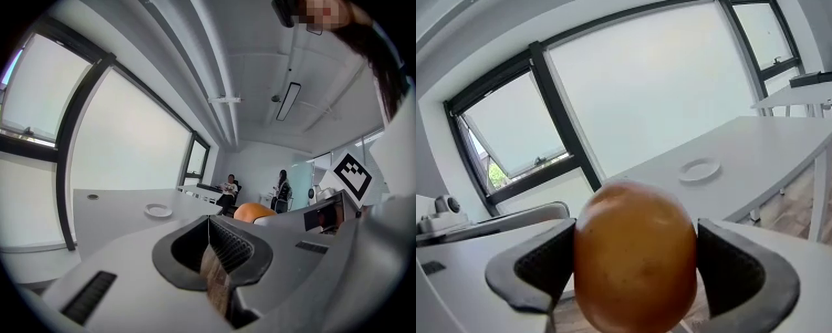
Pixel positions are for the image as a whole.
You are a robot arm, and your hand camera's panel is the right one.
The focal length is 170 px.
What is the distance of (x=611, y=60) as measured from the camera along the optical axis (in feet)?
3.432

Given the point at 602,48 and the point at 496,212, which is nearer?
the point at 602,48

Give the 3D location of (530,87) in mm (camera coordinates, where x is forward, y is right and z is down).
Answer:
(1061, -708, -567)

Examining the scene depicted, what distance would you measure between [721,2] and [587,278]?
187.6 centimetres

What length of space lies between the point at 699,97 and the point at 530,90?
4.344ft

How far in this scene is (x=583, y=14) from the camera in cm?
78.8

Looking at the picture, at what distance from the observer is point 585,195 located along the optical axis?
1.257 meters

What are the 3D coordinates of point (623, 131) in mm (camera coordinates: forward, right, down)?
(1194, -5, -256)

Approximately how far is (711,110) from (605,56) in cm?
93.8

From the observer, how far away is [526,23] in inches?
25.55

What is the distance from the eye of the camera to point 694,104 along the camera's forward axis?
1188 mm

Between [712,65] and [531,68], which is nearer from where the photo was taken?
[531,68]

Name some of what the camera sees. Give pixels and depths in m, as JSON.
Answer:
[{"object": "round orange-brown food", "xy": [635, 260], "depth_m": 0.081}]

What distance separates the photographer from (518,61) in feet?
3.027

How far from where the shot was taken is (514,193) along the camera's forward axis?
117.0 cm

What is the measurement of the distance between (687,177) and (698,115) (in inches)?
35.37

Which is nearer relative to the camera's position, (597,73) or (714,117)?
(597,73)

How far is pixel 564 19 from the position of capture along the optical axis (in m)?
0.762
